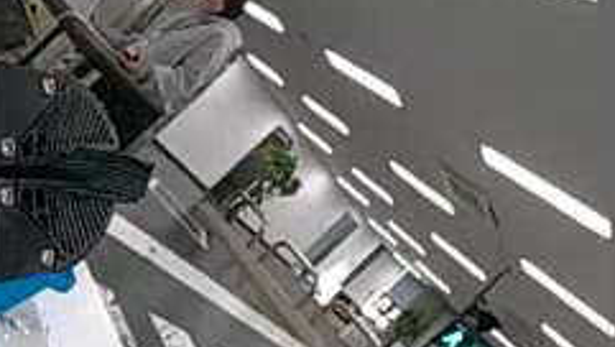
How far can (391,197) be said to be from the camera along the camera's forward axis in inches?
311.40

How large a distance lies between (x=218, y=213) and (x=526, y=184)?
411.7cm

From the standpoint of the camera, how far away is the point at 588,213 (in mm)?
4222

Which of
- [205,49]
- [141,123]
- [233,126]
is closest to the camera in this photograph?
[141,123]

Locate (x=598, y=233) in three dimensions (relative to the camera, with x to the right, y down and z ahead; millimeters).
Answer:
(2286, 473, 4430)

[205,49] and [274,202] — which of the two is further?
[274,202]

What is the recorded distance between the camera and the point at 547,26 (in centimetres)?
298.7

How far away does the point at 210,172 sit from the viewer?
731.2 centimetres

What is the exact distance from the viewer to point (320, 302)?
7634mm

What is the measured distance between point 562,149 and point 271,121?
14.157 ft

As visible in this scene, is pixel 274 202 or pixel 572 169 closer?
pixel 572 169

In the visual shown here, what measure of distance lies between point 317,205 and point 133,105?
588.9 centimetres

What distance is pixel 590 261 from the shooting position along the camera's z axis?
499.1 cm

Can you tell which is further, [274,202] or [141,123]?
[274,202]

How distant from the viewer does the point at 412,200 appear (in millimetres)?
7541

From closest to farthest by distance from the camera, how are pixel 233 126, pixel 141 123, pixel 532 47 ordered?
pixel 141 123
pixel 532 47
pixel 233 126

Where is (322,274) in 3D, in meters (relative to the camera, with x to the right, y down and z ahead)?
(0.201, 1.401, 7.738)

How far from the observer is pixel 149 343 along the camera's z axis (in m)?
2.92

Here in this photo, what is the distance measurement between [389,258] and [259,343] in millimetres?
3305

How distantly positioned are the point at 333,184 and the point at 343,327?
6.515ft

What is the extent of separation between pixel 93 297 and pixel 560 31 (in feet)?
9.42

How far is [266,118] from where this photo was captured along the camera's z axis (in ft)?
24.55

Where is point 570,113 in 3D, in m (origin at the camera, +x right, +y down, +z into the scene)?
(1.604, -0.368, 3.432)
